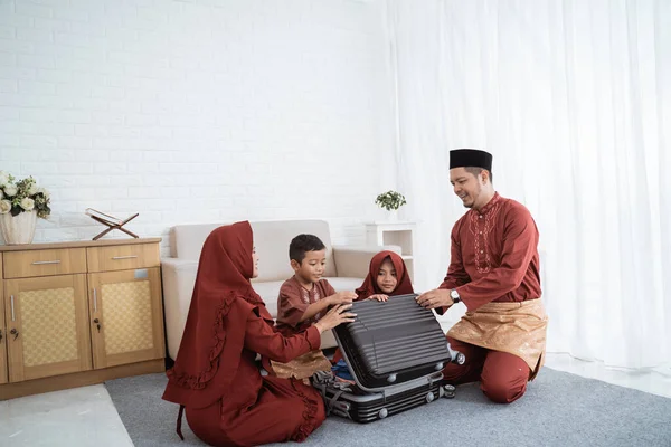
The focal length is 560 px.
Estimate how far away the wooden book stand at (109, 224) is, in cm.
367.1
